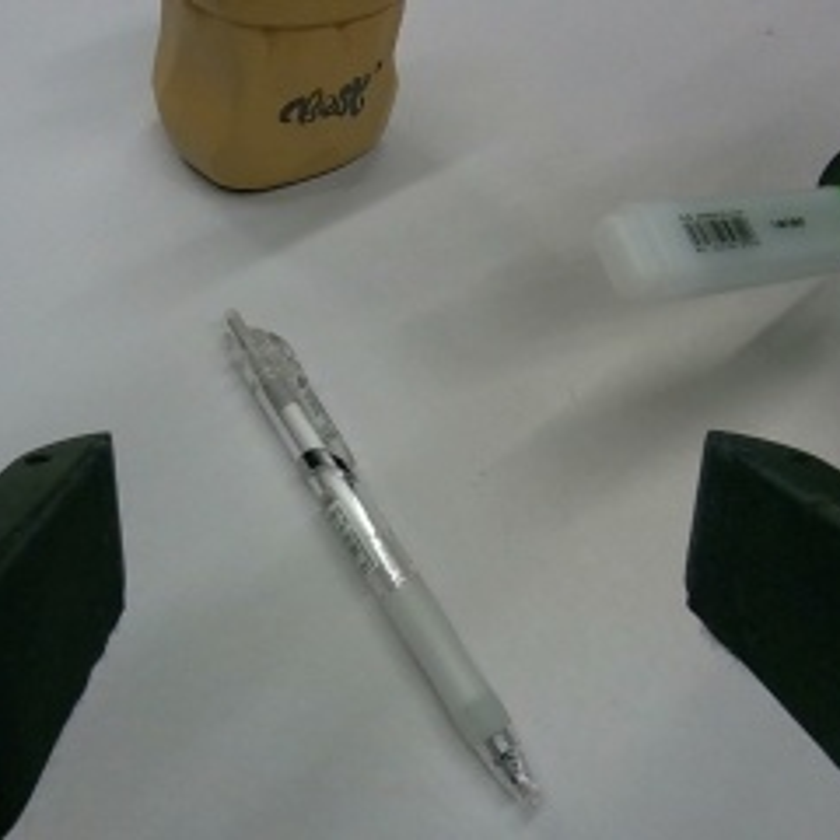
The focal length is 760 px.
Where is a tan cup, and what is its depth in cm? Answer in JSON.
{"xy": [278, 75], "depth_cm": 22.4}
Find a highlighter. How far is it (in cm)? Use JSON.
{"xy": [726, 243], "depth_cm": 18.0}
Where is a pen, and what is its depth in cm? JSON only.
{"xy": [267, 358], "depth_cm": 21.4}
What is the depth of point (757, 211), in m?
0.187
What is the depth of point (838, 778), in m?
0.175
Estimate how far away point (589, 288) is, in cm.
25.4
